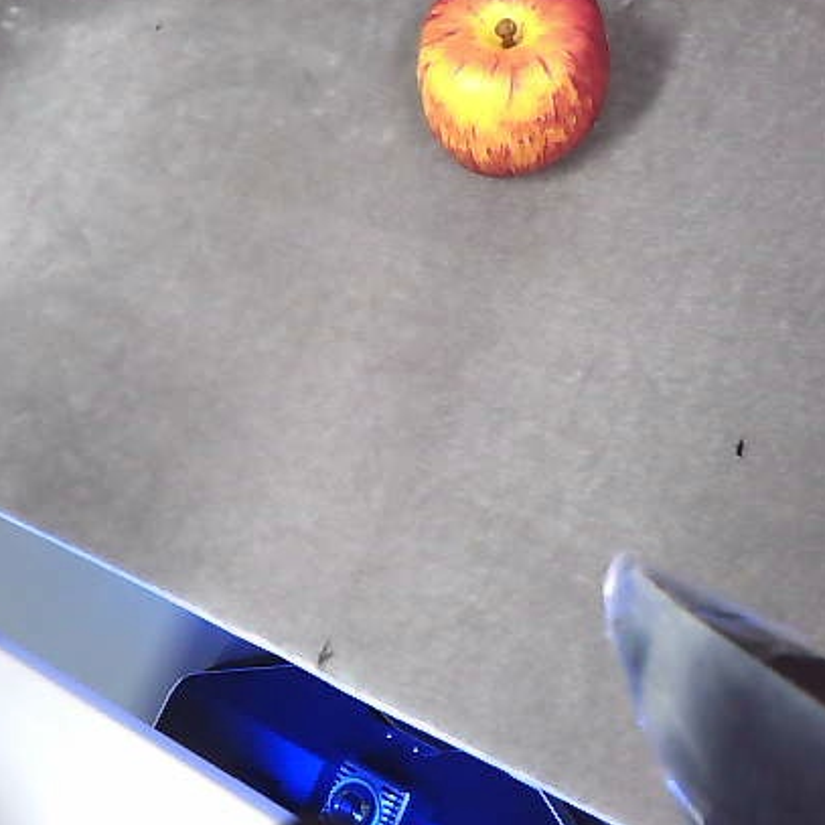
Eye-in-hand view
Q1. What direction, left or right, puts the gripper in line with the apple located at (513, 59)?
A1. Right.

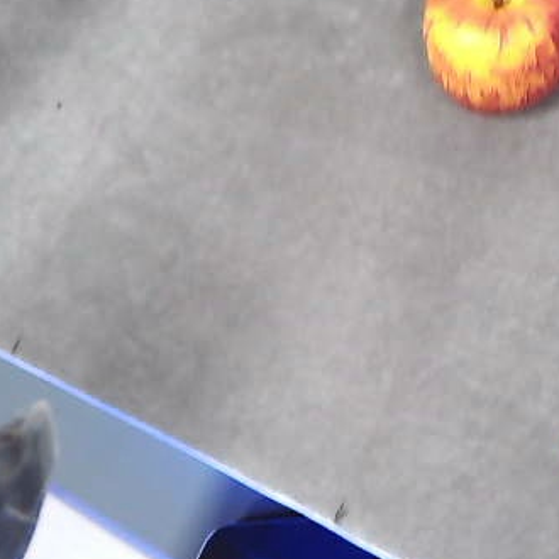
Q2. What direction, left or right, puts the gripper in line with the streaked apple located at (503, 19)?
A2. Right.

